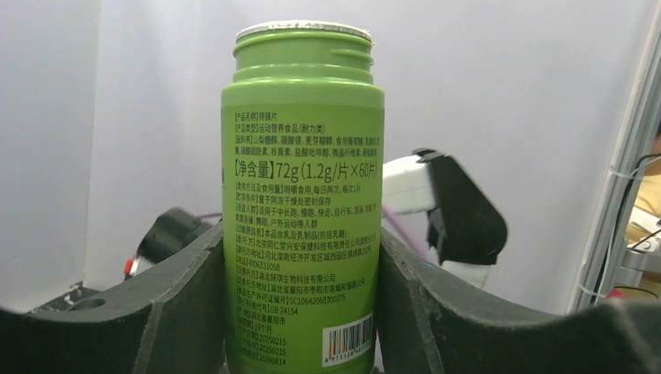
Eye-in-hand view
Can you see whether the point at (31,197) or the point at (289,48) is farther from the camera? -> That's the point at (31,197).
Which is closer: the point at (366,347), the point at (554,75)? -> Should be the point at (366,347).
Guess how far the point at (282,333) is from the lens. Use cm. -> I'd say 10.3cm.
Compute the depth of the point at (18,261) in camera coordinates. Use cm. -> 72.1cm.
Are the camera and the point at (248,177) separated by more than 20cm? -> no
